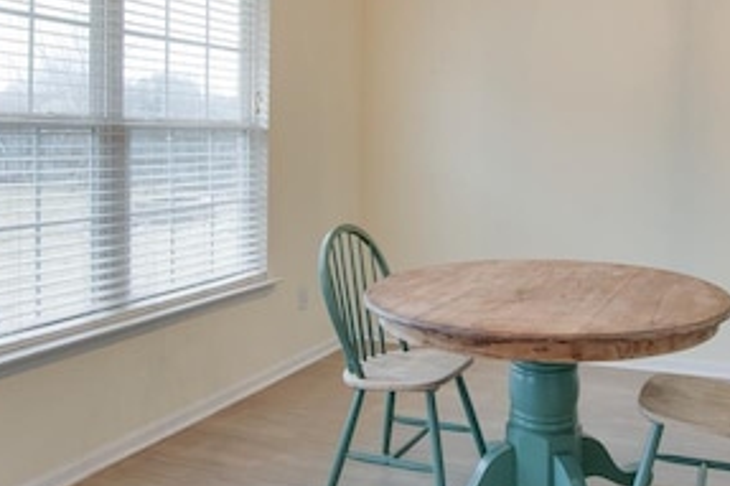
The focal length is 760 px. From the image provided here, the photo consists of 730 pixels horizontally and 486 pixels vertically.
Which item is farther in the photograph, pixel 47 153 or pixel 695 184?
pixel 695 184

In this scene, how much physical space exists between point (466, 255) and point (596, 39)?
1.42 metres

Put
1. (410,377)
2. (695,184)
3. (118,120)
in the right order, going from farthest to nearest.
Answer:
1. (695,184)
2. (118,120)
3. (410,377)

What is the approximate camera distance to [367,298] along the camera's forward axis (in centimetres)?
230

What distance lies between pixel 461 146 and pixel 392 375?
202cm

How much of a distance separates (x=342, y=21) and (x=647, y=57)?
5.66 ft

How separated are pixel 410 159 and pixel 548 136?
2.82 ft

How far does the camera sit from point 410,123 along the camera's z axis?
14.5ft

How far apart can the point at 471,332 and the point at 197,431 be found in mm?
1825

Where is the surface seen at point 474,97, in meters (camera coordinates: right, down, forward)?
(0.63, -0.82, 4.18)

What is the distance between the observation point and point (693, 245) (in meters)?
3.71

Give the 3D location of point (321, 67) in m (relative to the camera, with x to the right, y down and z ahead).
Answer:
(-0.22, -0.97, 4.14)

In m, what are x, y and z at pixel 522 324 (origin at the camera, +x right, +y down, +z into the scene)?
(0.41, 0.20, 1.91)

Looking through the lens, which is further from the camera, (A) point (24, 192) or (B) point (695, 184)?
(B) point (695, 184)

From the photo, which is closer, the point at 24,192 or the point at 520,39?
the point at 24,192

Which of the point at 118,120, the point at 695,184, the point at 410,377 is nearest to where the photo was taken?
the point at 410,377

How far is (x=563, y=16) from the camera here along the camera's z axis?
12.7ft

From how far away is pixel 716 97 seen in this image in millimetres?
3535

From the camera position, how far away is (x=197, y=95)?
3395mm

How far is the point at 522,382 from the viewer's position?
2.38 metres

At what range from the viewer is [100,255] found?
3043mm

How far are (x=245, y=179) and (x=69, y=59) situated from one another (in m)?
1.11

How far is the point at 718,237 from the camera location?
3.64 m
